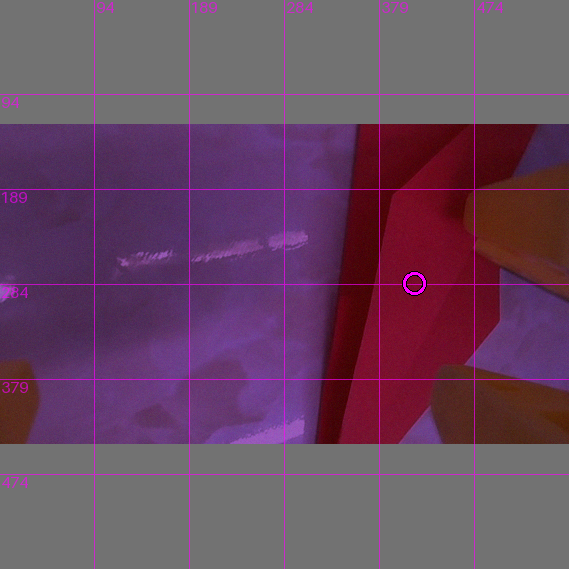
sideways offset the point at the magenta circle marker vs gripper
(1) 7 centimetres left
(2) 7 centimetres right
2
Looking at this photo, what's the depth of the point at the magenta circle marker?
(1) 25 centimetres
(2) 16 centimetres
2
